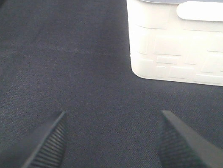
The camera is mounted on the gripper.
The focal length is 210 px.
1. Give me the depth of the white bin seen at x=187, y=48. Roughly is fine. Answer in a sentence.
The z-distance from the camera to the white bin seen at x=187, y=48 is 0.36 m.
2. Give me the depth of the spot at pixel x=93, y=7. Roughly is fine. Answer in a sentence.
The z-distance from the camera to the spot at pixel x=93, y=7 is 0.61 m.
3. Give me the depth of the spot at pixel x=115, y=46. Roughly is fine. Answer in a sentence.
The z-distance from the camera to the spot at pixel x=115, y=46 is 0.51 m.
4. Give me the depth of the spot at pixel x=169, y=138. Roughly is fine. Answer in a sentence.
The z-distance from the camera to the spot at pixel x=169, y=138 is 0.10 m.
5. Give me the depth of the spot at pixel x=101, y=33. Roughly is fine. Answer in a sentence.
The z-distance from the camera to the spot at pixel x=101, y=33 is 0.54 m.
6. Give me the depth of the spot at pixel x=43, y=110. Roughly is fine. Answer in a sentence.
The z-distance from the camera to the spot at pixel x=43, y=110 is 0.42 m.
